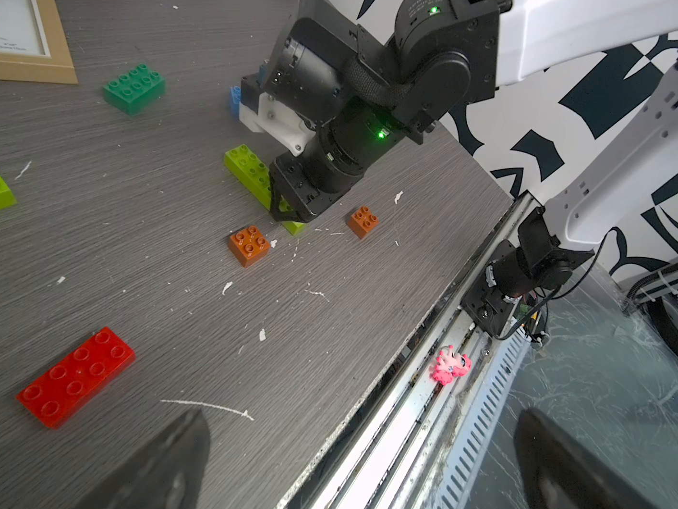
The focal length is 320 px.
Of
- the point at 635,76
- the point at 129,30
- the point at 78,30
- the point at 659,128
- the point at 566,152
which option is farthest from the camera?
the point at 566,152

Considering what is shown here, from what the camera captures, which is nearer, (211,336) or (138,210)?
(211,336)

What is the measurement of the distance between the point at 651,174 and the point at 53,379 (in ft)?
1.802

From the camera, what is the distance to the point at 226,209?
1.285 feet

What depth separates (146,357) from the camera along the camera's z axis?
0.958ft

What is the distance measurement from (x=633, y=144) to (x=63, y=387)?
1.760 ft

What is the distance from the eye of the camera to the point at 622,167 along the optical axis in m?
0.319

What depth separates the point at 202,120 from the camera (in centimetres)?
44.0

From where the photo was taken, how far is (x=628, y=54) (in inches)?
20.52

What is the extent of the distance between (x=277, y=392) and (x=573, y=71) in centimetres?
72.5

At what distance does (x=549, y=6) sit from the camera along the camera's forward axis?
0.624ft

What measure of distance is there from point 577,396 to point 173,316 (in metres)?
0.565

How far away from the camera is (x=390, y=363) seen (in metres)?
0.386

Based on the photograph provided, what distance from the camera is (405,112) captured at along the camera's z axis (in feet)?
0.755

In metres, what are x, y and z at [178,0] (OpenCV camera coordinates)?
(-0.263, -0.392, 0.537)

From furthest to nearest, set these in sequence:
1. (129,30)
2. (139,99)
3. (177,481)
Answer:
(129,30), (139,99), (177,481)

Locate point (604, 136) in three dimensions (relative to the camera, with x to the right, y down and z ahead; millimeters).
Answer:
(518, -214, 593)

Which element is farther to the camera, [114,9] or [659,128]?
[114,9]

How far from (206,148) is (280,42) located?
0.774 ft

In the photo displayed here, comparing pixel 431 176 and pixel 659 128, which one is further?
pixel 431 176

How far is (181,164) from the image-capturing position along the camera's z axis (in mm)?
396

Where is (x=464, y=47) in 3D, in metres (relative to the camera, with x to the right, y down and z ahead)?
(0.081, -0.124, 0.200)

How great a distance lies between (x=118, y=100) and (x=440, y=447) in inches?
20.63
